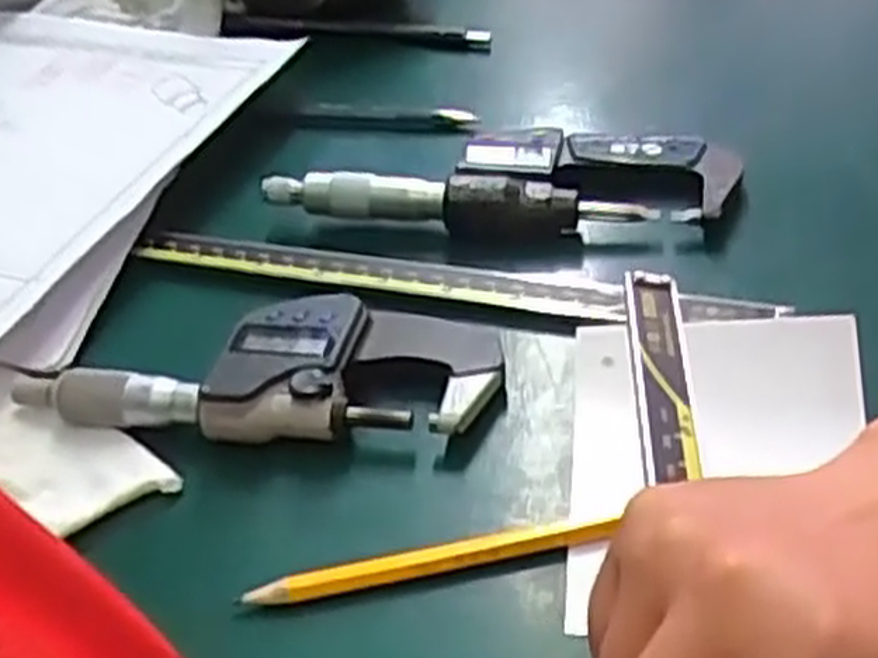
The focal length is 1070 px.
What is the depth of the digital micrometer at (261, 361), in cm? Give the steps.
Opposite edges: (11, 388), (505, 364)
Real size ≈ 16.5 cm
Apparent size = sqrt((505 - 11)^2 + (388 - 364)^2) = 495 px
Depth = focal length * real size / apparent size = 1070 * 16.5 / 495 = 35.7 cm
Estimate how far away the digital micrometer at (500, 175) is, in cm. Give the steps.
Opposite edges: (267, 200), (742, 169)
Real size ≈ 19.2 cm
Apparent size = sqrt((742 - 267)^2 + (200 - 169)^2) = 476 px
Depth = focal length * real size / apparent size = 1070 * 19.2 / 476 = 43.2 cm
